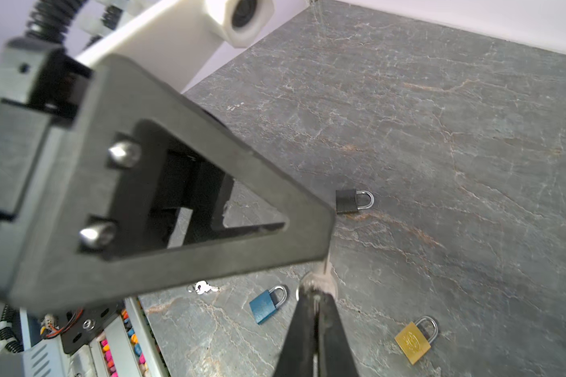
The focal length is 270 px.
please estimate depth for the padlock at (412,341)
(in cm) Answer in a sentence. -> The camera is 25.9 cm from the padlock at (412,341).
What is the length of the padlock at (412,341) at its widest or tallest, whichever is longer? (in cm) Answer in a sentence. -> It's about 4.4 cm long.
